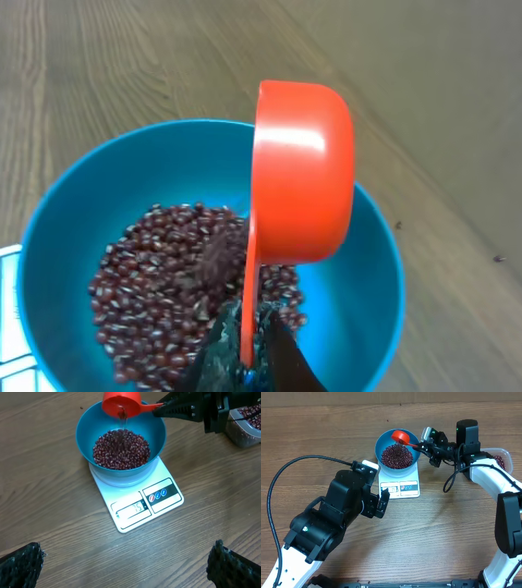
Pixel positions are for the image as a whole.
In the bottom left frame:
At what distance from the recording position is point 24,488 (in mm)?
390

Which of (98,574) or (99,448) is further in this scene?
(99,448)

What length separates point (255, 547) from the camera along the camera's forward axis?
0.353 metres

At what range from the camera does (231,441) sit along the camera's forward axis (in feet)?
1.463

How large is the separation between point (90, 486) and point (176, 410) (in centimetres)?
23.1

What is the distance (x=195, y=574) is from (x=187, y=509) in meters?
0.126

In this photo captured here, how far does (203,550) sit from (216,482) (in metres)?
0.156

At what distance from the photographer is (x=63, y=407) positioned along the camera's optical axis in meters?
0.480

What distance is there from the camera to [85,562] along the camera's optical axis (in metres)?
0.336

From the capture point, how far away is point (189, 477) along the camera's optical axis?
407mm

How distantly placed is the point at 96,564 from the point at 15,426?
0.406 meters

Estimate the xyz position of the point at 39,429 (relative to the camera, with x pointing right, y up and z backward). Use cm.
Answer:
(-23.6, 15.5, -45.1)

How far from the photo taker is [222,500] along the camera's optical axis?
387 mm

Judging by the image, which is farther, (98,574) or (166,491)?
(166,491)

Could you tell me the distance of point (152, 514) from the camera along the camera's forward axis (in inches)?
14.08

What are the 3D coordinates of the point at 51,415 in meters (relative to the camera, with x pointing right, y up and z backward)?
(-0.213, 0.201, -0.470)

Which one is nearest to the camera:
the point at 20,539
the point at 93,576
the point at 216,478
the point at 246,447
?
the point at 93,576
